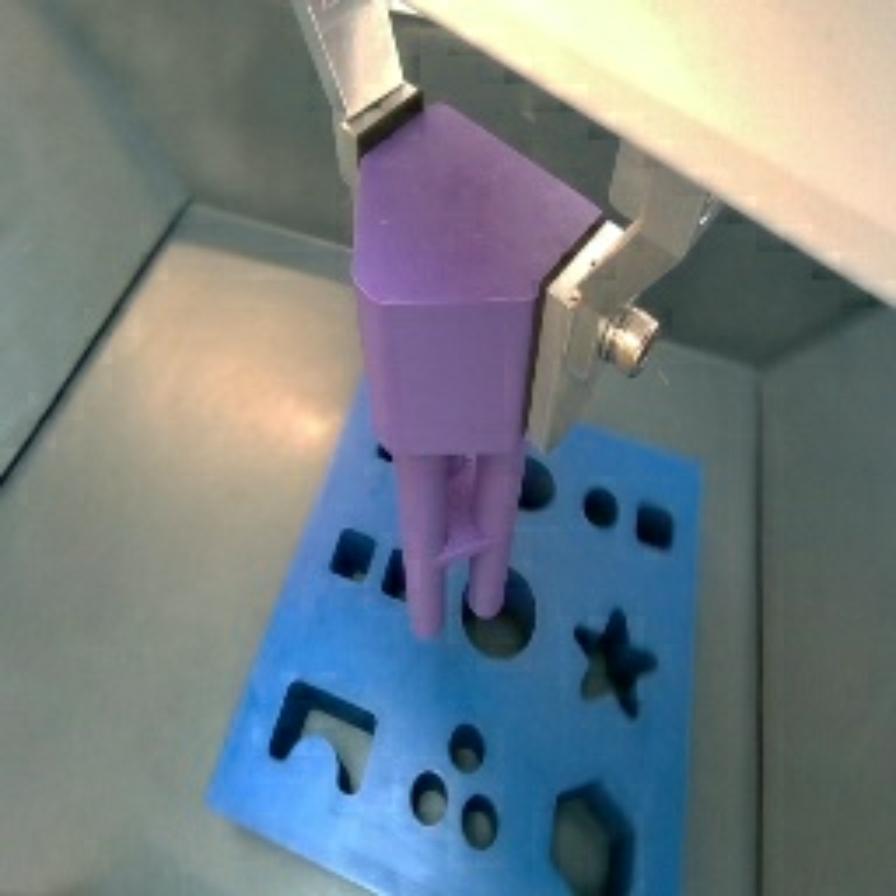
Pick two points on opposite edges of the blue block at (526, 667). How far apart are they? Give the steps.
True size ≈ 22.8 cm
Edges: (271, 623), (688, 695)
Size in the image = √((688 - 271)² + (695 - 623)²) = 423 px
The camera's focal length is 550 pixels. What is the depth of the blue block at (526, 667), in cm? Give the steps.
Depth = focal length × true size / size in the image = 550 × 22.8 / 423 = 29.6 cm
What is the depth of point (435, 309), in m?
0.109
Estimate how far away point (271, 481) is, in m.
0.401
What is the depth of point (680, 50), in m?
0.066
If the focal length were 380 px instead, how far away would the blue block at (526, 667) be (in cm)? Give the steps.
Depth = focal length × true size / size in the image = 380 × 22.8 / 423 = 20.5 cm
